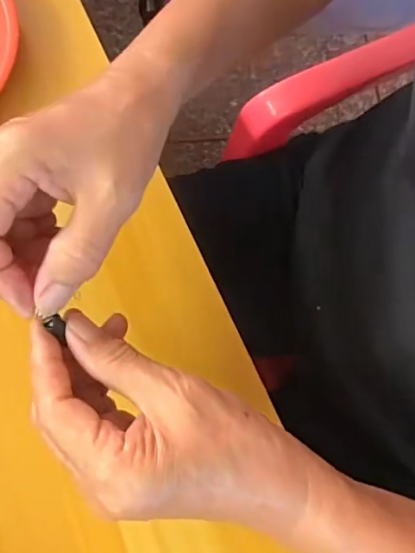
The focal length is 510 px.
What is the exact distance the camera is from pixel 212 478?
0.724 ft

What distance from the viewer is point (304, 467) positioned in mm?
238

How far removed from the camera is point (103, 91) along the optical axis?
0.224m

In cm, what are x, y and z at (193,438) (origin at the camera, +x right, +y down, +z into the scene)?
(-0.8, 6.7, 21.9)

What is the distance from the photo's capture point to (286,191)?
0.508 m

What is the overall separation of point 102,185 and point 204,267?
5.90 inches

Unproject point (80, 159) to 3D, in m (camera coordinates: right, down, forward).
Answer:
(-0.057, -0.052, 0.213)

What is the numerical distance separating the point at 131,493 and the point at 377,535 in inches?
4.31

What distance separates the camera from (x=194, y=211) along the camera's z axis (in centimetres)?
50.5

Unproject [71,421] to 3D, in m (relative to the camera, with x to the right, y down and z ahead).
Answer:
(-0.059, 0.060, 0.211)

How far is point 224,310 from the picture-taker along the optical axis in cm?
35.4

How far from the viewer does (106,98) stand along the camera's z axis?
8.77 inches

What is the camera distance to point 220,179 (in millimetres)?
500

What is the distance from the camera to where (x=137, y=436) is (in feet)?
0.710
